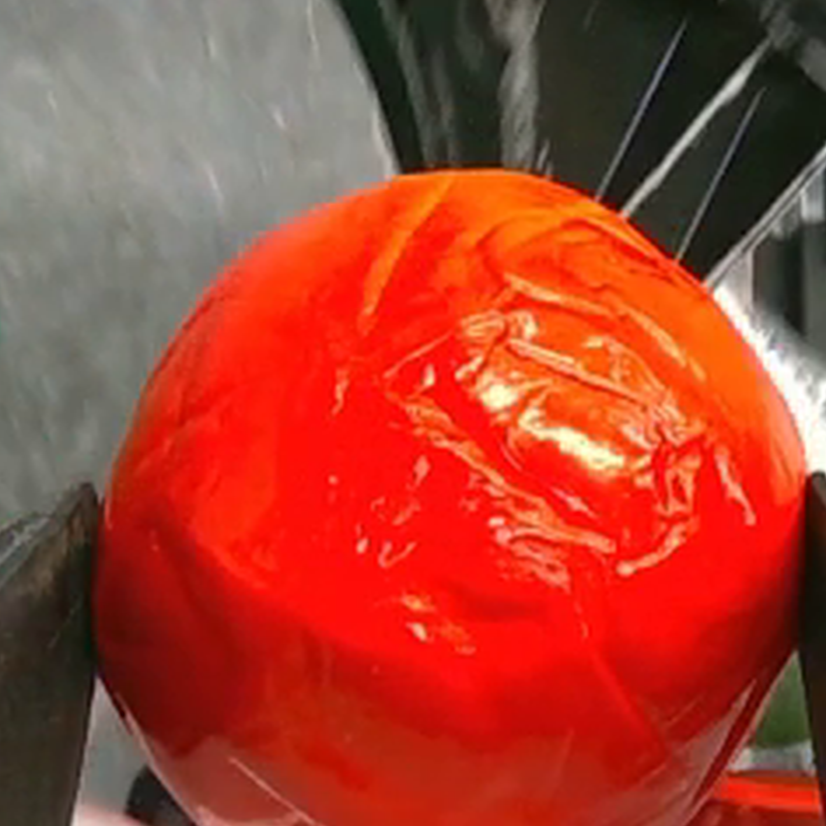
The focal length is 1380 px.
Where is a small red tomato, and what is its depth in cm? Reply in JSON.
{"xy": [460, 491], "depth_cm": 11.8}
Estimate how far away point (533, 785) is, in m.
0.120
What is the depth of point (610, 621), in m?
0.119
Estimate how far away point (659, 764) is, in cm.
12.5
